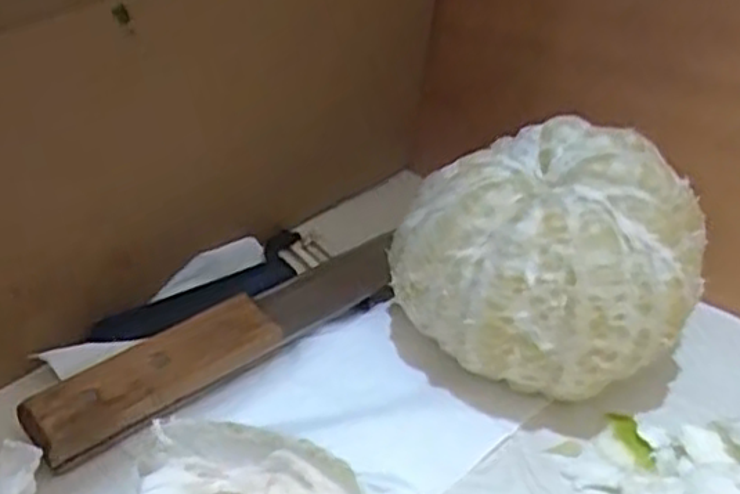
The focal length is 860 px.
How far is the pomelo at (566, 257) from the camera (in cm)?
34.7
